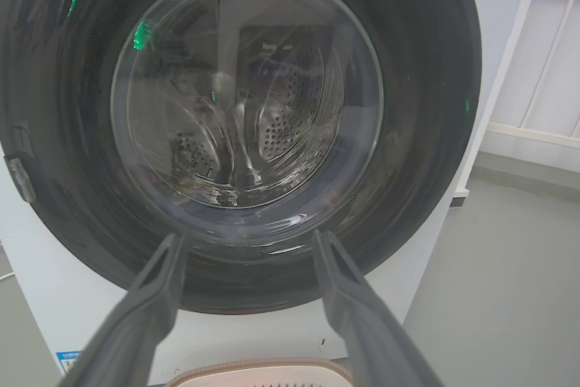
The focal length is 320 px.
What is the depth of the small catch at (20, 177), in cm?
30.1
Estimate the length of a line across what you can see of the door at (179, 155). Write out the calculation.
Actual span ~ 48.1 cm
Edges: (5, 155), (459, 155)
Apparent span = 459 - 5 = 454 px
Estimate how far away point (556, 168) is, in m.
1.525
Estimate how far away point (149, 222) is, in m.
0.389
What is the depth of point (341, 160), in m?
0.419
